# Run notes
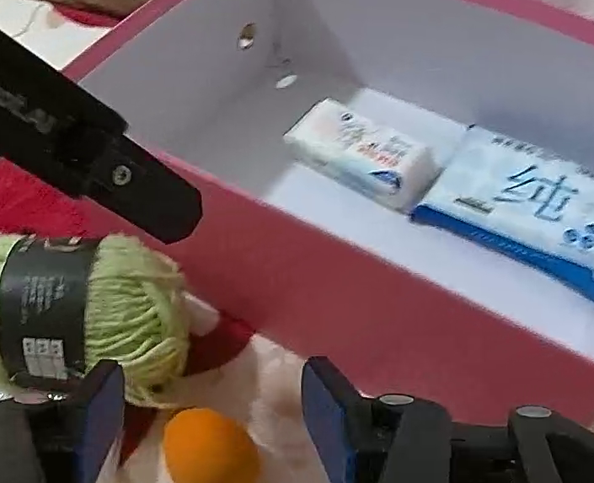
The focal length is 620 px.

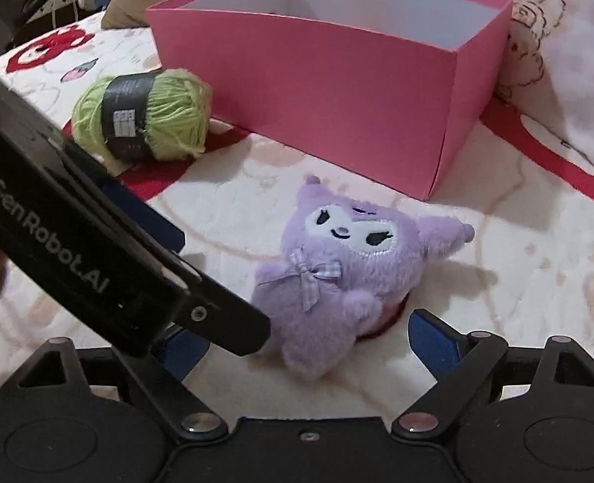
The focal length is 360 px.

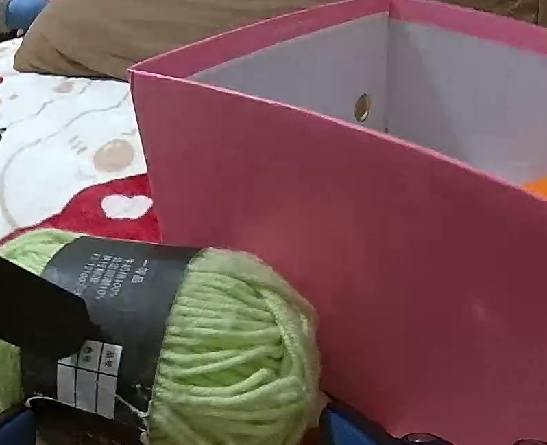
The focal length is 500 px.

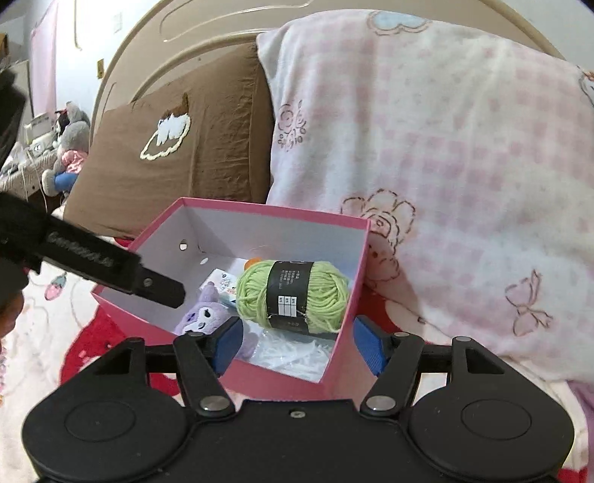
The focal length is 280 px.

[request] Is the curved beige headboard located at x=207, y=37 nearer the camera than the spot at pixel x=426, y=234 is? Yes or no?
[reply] no
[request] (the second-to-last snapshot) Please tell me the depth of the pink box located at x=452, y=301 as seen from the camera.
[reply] 13.0 cm
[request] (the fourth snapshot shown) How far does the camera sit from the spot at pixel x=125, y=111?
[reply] 60.2 cm
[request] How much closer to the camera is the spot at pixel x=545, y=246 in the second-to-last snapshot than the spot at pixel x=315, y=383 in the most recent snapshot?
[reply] 7.6 cm
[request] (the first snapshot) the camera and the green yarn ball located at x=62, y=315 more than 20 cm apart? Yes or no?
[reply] yes
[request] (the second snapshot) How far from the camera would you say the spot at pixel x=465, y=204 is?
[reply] 22.8 cm
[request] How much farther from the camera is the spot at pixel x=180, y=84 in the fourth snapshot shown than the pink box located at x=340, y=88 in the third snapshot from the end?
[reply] 25.7 cm
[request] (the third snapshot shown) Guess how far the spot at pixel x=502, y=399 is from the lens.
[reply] 13.0 cm
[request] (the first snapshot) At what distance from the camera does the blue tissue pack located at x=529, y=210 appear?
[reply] 33.3 cm
